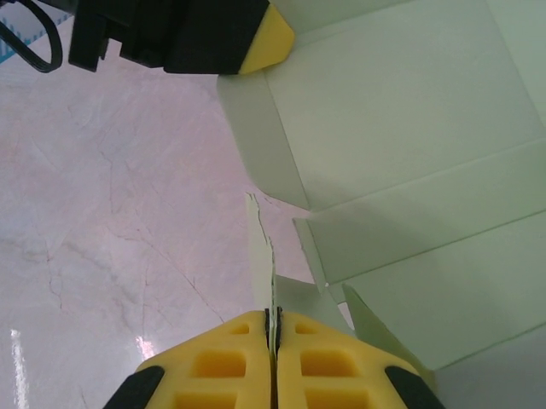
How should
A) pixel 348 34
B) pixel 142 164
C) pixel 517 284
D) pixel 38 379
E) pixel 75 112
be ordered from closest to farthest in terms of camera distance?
pixel 517 284 < pixel 348 34 < pixel 38 379 < pixel 142 164 < pixel 75 112

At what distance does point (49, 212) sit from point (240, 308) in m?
0.22

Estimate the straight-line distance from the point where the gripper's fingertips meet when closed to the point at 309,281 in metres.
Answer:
0.12

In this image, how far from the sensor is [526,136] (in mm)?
189

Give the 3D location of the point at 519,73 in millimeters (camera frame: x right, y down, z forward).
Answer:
(146, -77, 193)

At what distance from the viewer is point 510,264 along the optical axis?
6.79 inches

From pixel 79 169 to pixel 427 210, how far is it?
12.44 inches

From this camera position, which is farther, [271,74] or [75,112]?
[75,112]

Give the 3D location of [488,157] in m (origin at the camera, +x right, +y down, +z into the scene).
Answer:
(0.124, -0.028, 0.188)

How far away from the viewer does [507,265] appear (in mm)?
173

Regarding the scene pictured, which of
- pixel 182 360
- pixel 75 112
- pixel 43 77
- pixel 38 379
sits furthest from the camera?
pixel 43 77

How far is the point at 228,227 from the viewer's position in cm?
24.6

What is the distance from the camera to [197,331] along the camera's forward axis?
0.704 feet

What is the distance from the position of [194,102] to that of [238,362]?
11.76 inches

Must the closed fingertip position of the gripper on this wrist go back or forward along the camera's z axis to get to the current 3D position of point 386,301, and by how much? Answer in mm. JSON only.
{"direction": "forward", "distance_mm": 83}

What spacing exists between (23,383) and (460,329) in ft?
0.93

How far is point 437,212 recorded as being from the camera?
18.7cm

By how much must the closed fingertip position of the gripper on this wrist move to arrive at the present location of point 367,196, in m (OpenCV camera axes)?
(0.054, -0.040, 0.098)

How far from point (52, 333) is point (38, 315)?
0.078 ft

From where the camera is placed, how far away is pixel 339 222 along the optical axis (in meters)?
0.19

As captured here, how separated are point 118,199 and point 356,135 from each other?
212mm

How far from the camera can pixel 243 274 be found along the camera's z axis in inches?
8.80

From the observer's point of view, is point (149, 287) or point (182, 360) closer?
point (182, 360)

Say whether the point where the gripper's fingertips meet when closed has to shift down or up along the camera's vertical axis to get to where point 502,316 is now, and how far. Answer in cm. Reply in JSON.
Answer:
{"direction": "down", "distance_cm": 2.0}

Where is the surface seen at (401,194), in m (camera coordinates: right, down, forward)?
(0.075, -0.006, 0.189)

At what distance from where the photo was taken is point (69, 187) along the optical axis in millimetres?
324

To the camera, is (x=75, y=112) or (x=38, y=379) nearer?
(x=38, y=379)
